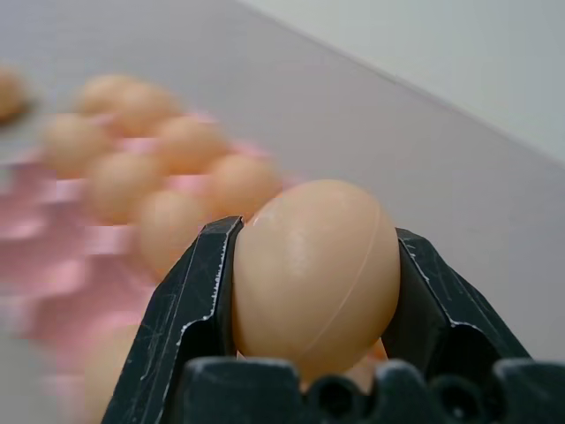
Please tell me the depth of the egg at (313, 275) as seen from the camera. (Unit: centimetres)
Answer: Around 6.6 cm.
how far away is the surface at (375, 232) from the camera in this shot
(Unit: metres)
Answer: Close to 0.073 m.
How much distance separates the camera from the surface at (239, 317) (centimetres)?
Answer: The surface at (239, 317) sits about 6.9 cm away.
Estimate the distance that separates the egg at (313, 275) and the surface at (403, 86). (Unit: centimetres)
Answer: Straight line: 29.0 cm.
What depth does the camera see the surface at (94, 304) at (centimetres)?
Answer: About 15.1 cm.
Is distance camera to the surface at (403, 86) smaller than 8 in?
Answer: Nope
